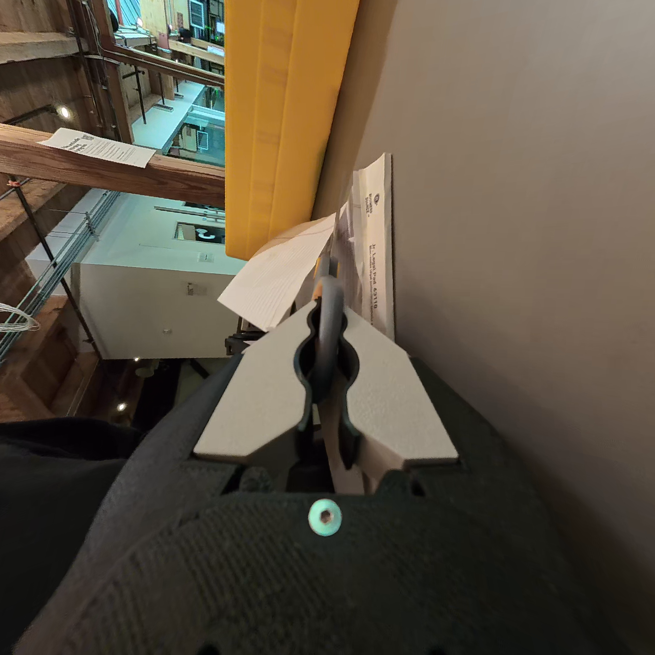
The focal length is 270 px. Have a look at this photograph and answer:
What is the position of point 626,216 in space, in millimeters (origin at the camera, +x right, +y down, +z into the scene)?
(74, -28, 68)

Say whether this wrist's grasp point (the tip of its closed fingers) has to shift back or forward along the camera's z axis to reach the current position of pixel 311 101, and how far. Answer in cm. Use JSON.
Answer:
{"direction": "forward", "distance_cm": 10.6}

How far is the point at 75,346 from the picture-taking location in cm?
432.9

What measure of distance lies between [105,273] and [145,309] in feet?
2.346

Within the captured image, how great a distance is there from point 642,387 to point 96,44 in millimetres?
6856

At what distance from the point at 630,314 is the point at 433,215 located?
0.088m

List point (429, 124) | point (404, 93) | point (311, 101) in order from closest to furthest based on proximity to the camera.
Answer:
point (429, 124)
point (404, 93)
point (311, 101)

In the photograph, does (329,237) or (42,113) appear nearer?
(329,237)

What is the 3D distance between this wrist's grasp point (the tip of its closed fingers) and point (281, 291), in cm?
6.6

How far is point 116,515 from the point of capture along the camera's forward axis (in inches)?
2.09

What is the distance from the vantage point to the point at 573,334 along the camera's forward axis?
0.078 metres

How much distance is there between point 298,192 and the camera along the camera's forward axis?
317mm

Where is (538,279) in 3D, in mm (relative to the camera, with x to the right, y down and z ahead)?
(67, -15, 87)

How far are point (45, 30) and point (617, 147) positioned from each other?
254.84 inches

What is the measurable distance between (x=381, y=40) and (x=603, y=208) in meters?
0.206

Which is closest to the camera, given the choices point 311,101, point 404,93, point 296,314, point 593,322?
point 593,322

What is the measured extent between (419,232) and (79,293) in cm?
510.4

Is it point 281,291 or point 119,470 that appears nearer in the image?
point 281,291

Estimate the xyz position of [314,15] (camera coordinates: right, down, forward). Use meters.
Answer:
(-0.010, -0.247, 0.218)

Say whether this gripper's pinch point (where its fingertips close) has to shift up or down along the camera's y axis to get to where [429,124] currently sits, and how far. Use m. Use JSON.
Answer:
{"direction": "up", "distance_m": 0.088}

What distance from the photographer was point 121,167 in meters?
1.424

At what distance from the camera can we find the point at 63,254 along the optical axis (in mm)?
3357

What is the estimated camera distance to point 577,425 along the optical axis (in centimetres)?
7.6

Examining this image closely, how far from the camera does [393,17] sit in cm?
17.5

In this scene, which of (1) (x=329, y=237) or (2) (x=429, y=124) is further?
(1) (x=329, y=237)

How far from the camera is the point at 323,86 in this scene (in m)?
0.253

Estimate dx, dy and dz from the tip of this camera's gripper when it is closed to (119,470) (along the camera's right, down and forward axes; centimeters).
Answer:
(-20.8, 15.8, 12.2)
